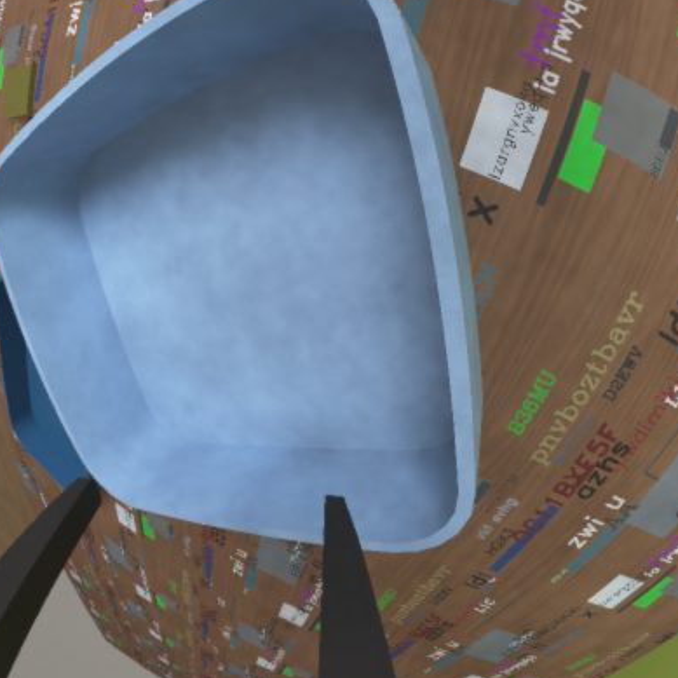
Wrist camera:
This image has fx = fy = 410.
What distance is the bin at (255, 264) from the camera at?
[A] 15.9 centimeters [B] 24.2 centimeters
[B]

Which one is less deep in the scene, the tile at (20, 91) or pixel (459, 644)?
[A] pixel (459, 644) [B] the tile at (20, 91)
[B]

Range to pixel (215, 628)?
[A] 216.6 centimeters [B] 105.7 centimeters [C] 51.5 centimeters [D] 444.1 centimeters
[C]

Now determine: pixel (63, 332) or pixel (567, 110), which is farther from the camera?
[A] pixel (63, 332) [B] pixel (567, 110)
[A]

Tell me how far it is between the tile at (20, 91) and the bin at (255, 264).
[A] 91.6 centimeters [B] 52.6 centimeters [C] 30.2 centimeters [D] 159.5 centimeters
[C]

